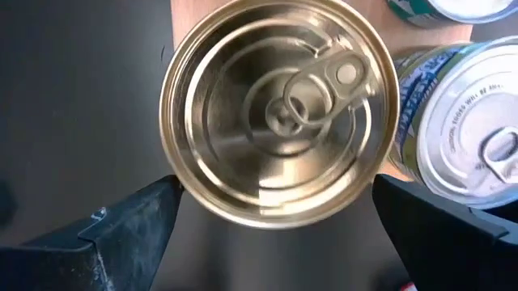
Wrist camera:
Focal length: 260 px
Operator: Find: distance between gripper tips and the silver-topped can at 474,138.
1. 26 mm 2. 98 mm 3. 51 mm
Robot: 2
